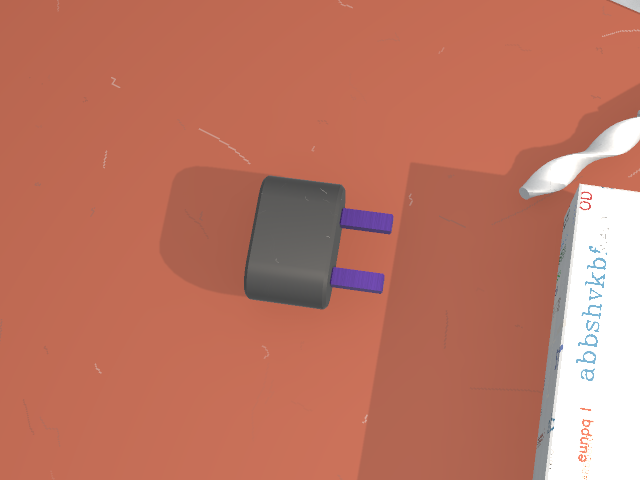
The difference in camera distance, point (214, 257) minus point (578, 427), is 6.4 centimetres.
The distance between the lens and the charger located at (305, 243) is 36.4 centimetres.
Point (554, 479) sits 32.1 centimetres from the camera.
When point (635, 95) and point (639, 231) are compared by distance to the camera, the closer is point (639, 231).
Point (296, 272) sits 36.2 centimetres from the camera.
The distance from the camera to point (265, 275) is 36.3 centimetres.
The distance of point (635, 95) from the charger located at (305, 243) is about 13.8 centimetres.
